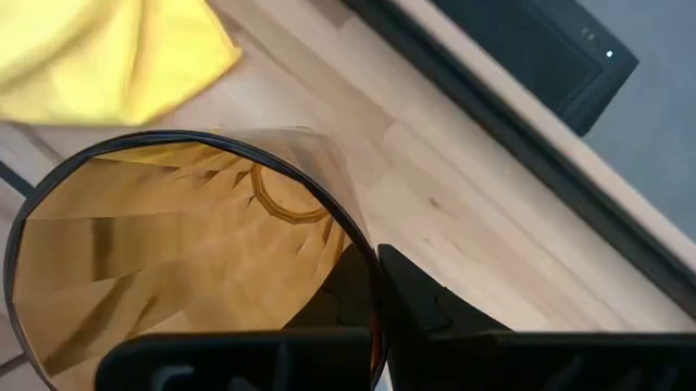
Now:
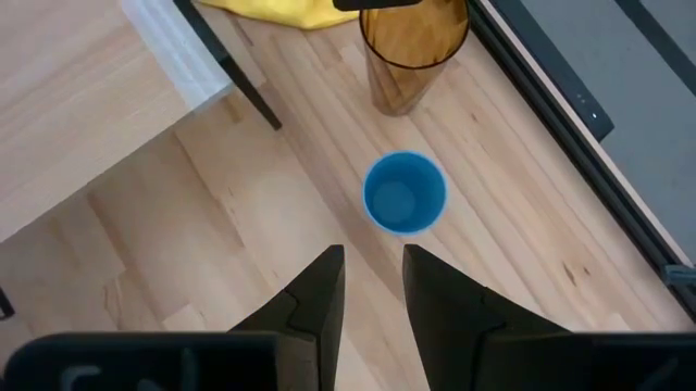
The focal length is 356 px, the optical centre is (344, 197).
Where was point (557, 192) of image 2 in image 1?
[585, 290]
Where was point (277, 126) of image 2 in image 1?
hidden
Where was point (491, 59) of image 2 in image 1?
[442, 97]
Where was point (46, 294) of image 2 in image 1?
out of view
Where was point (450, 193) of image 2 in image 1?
hidden
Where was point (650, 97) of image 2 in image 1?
out of view
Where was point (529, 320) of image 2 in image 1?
on the gripper
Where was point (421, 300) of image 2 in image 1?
on the gripper
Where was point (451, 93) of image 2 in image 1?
[390, 172]
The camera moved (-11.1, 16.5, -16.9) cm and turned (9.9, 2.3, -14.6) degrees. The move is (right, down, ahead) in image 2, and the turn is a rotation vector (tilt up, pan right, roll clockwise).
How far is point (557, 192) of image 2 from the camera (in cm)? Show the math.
In image 1: (585, 290)
Lens distortion: small
Corrected for the turn = (585, 290) rotated by (-9.9, -2.3, 14.6) degrees = (542, 416)
Parallax in y = 416 − 192 = 224 px
Pixels from centre = 416 − 197 = 219 px
Depth = (focal length × move down − pixels from centre × move ahead) / parallax = (356 × 16.5 − 219 × (-16.9)) / 224 = (5874 − (-3701.1)) / 224 = 9575.1 / 224 = 42.7 cm
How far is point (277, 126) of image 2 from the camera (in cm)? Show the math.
In image 1: hidden, so can't triangulate
Depth by eye ≈ 43.7 cm
